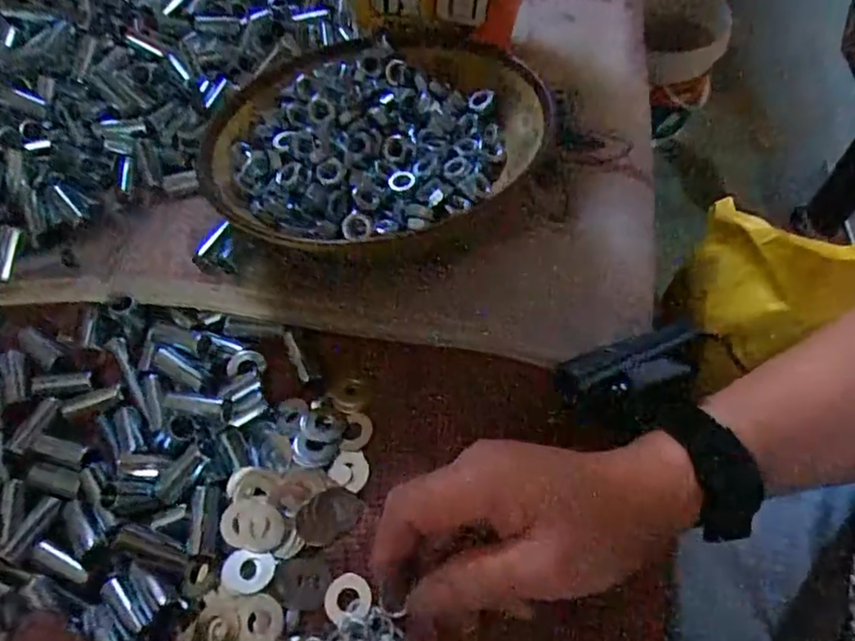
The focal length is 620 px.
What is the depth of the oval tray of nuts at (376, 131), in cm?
37.5
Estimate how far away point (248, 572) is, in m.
0.28
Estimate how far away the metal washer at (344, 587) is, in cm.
27.8
